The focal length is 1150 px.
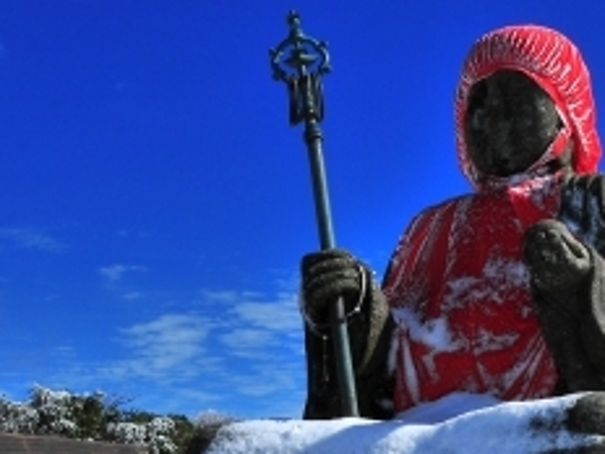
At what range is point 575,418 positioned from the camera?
364 cm

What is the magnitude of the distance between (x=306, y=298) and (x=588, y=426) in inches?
68.8

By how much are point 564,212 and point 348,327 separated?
1109mm

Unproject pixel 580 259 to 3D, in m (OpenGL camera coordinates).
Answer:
(1.03, -0.12, -4.21)

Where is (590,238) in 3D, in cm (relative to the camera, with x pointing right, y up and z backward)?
(125, -5, -489)

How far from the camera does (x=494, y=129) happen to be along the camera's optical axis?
5.45 meters

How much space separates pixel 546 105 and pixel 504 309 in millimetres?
1020

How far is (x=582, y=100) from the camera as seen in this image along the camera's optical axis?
18.2 feet

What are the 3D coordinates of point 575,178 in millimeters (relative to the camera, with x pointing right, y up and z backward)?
(1229, 222, -5113)

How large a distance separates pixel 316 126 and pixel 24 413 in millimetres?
13705

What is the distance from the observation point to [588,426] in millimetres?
3599

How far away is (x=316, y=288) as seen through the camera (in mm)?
4994

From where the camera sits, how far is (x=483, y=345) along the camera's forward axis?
5.05 m

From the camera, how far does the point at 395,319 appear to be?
214 inches

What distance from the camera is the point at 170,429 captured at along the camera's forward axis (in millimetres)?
15979

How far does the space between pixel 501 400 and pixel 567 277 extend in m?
0.90

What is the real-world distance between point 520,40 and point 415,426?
2194mm

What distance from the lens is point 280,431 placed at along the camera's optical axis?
4.29 meters
